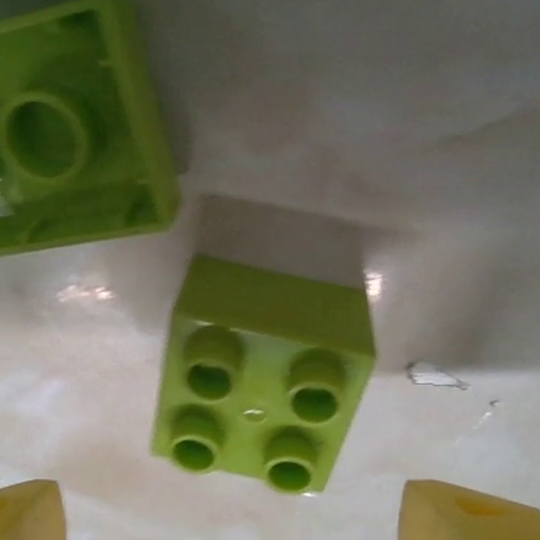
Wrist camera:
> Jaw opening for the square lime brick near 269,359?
31 mm
